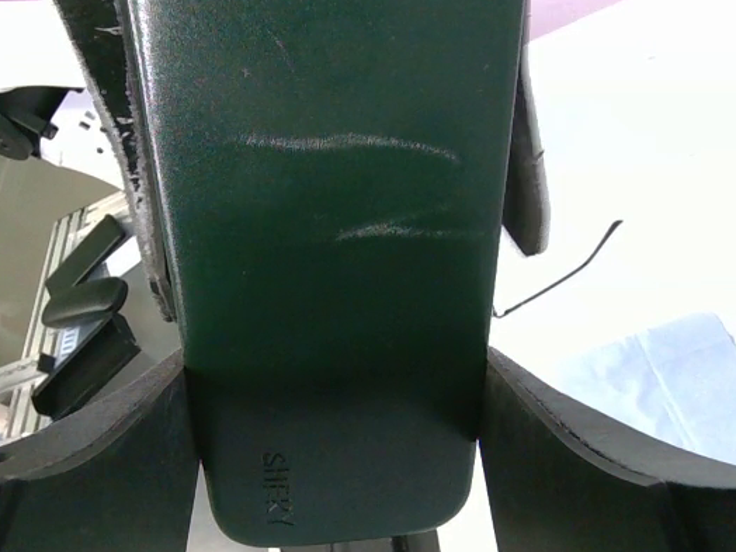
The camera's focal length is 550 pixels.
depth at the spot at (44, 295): 0.890 metres
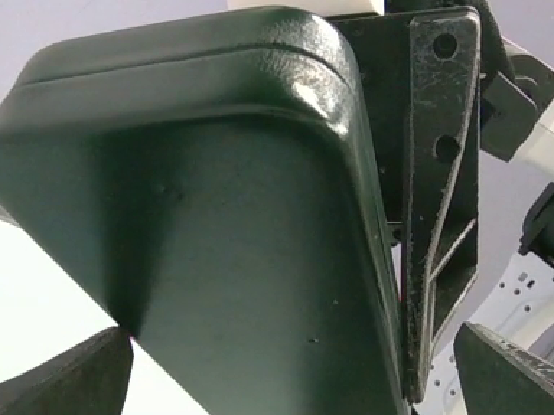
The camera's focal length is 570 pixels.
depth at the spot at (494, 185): 0.769 metres
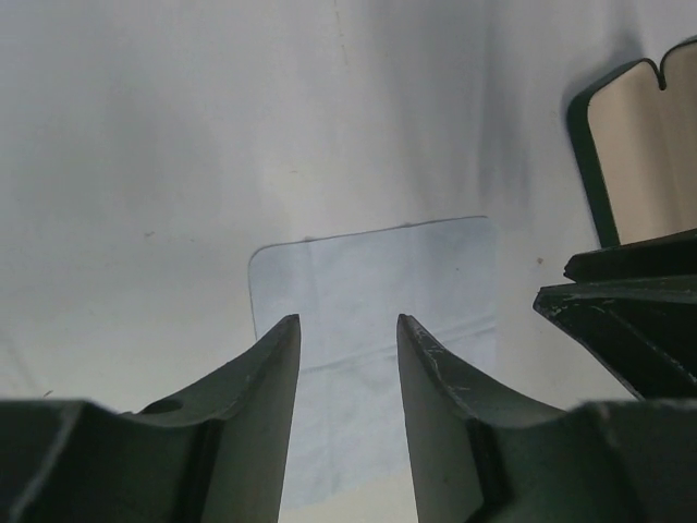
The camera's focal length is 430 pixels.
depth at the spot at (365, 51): 0.192 metres
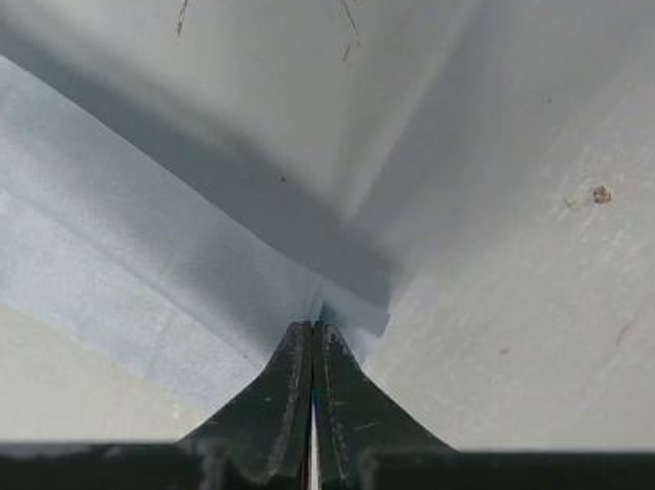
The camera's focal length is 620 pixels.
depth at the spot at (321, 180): 0.155 metres
